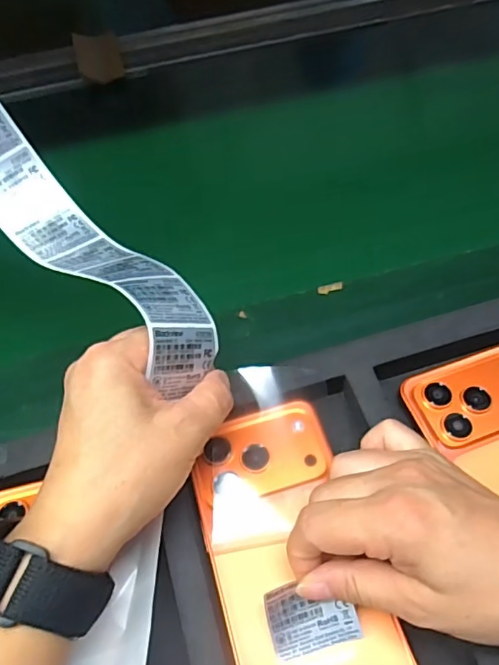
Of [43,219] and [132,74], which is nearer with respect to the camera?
[43,219]

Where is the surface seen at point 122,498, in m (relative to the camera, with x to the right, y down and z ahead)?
(-0.050, 0.065, 0.203)

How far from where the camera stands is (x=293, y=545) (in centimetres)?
22.6

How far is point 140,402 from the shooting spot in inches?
8.81

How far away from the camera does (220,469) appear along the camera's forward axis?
27.8 centimetres

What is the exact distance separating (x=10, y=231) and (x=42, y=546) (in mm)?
202

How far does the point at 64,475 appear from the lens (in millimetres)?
208

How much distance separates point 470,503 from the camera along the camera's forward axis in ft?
0.680

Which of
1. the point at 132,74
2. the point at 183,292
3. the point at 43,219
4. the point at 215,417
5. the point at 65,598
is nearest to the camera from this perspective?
the point at 65,598

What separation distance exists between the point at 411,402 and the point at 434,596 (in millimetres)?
115

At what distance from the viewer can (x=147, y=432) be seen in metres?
0.215

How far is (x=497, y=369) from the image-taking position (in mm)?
299

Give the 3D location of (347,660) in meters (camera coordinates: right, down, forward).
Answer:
(0.043, 0.145, 0.226)

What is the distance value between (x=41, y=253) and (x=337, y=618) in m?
0.253

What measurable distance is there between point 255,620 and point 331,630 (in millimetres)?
35

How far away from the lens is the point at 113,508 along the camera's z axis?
20.1 cm

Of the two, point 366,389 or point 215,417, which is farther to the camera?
point 366,389

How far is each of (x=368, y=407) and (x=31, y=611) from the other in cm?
18.3

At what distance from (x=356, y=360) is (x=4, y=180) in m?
0.237

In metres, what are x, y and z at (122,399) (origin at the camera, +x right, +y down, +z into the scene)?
(-0.053, 0.028, 0.219)

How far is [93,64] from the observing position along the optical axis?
67.1 centimetres

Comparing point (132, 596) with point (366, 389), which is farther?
point (366, 389)

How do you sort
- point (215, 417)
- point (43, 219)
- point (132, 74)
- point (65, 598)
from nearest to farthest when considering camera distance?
point (65, 598)
point (215, 417)
point (43, 219)
point (132, 74)
